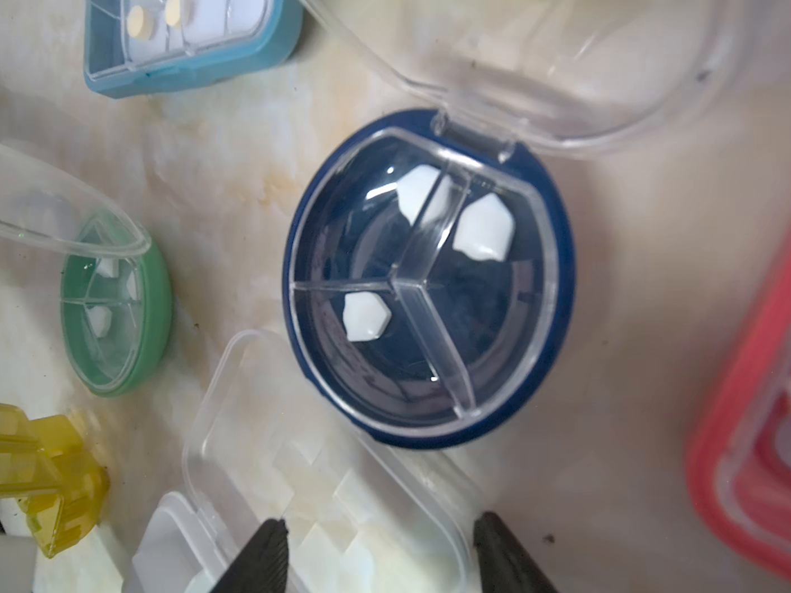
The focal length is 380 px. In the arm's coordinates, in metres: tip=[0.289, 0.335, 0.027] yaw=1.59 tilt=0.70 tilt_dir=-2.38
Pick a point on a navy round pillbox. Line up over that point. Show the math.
Navy round pillbox: at (430, 280)
Where the gripper would land: (412, 517)
Gap right in the image ~ 0.010 m
Gap up in the image ~ 0.063 m
Image right, in the arm's axes = (cos(yaw), sin(yaw)) = (cos(1.59), sin(1.59)) = (-0.019, 1.000)
Image up, in the arm's axes = (-sin(yaw), cos(yaw)) = (-1.000, -0.019)
Move = gap right * image right + gap up * image up = 0.010 * (-0.019, 1.000) + 0.063 * (-1.000, -0.019) = (-0.063, 0.009) m
New position = tip + move = (0.289, 0.335) + (-0.063, 0.009) = (0.226, 0.344) m
Distance to move = sqrt((-0.063)**2 + 0.009**2) = 0.064 m
Already lined up (within 0.02 m)? 0.064 >= 0.02, so no
